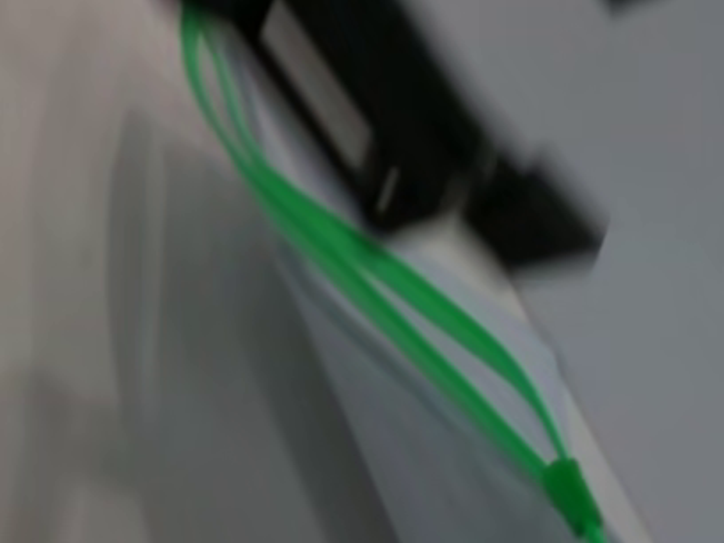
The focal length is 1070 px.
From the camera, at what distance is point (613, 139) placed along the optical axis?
0.439 m

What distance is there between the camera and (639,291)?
0.436 meters

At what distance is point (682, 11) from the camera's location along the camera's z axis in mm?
413

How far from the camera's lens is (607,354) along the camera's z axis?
1.471ft

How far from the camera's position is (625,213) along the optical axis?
0.437m

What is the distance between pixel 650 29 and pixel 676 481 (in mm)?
184

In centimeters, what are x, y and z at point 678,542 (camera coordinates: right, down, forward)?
(12.9, 11.0, 43.2)

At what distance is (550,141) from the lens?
459 millimetres

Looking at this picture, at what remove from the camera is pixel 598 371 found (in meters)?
0.452

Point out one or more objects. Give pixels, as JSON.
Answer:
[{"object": "small green slider", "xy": [566, 497]}, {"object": "zipper", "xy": [403, 307]}]

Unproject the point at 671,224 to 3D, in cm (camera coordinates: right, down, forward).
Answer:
(12.4, -1.9, 42.3)

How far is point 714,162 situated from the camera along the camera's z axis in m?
0.408

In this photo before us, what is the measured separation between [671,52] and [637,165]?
4.7 centimetres
